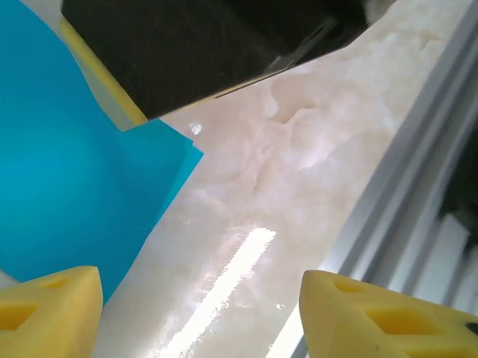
What is the fingertip distance to the aluminium frame rail at (427, 199)? -> My estimate: 0.212 m.
